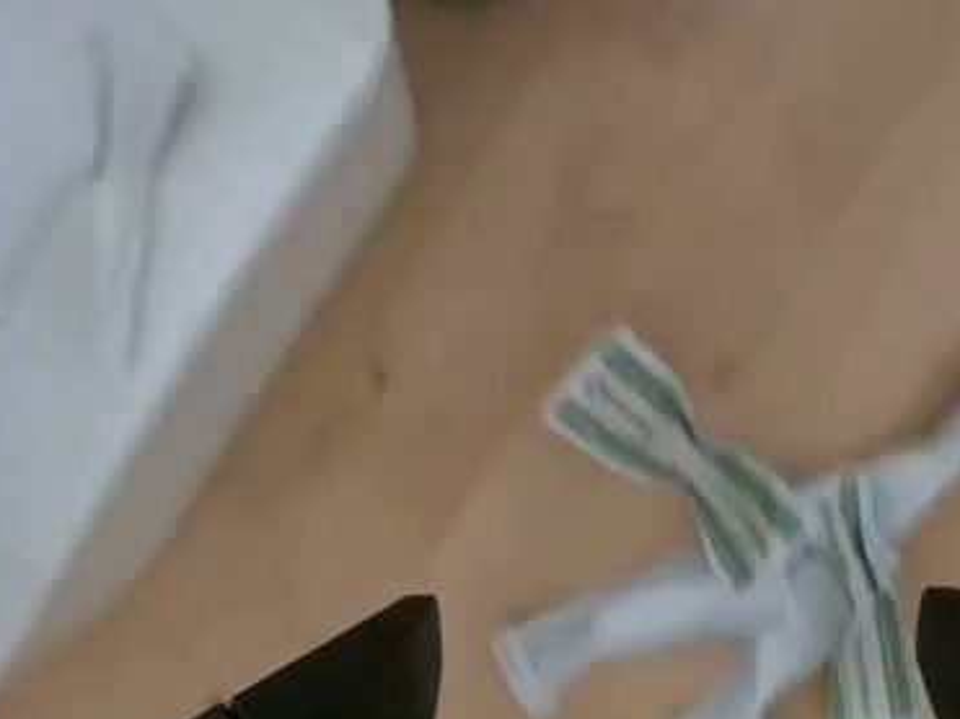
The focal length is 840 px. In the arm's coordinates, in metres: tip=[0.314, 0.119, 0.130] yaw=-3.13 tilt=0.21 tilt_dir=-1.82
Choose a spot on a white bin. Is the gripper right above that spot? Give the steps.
White bin: at (21, 259)
Spot straight below the gripper: (609, 472)
Offset right in the image ≈ -0.160 m
Offset up in the image ≈ 0.060 m
Image right, in the arm's axes = (cos(yaw), sin(yaw)) = (cos(-3.13), sin(-3.13)) = (-1.000, -0.012)
Image up, in the arm's axes = (-sin(yaw), cos(yaw)) = (0.012, -1.000)
Move = offset right · image right + offset up · image up = -0.160 · (-1.000, -0.012) + 0.060 · (0.012, -1.000) = (0.161, -0.058) m
New position = tip + move = (0.314, 0.119) + (0.161, -0.058) = (0.475, 0.061) m
Length of the move = √(0.161² + (-0.058)²) = 0.171 m
Lined up (within 0.02 m)? 0.171 ≥ 0.02, so no
